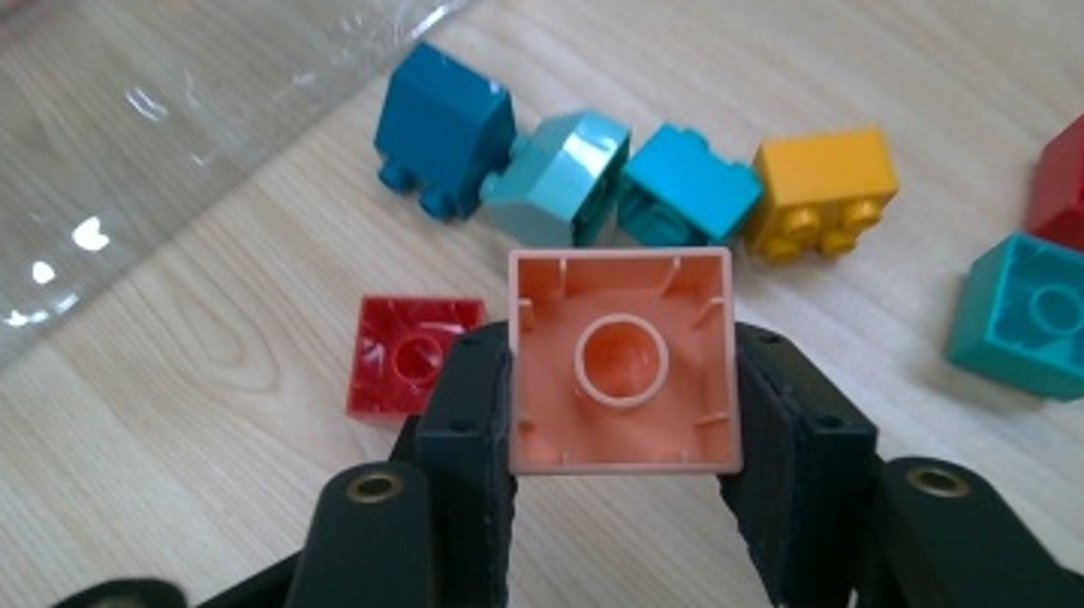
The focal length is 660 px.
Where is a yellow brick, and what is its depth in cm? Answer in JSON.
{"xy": [826, 188], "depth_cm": 16.1}
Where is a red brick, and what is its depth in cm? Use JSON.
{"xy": [414, 356], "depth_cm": 16.7}
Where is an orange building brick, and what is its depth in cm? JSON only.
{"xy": [621, 362], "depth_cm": 9.9}
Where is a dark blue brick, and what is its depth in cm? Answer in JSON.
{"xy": [441, 127], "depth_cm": 17.7}
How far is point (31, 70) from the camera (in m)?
0.22
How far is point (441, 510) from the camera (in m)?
0.07
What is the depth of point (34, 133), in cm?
21.3
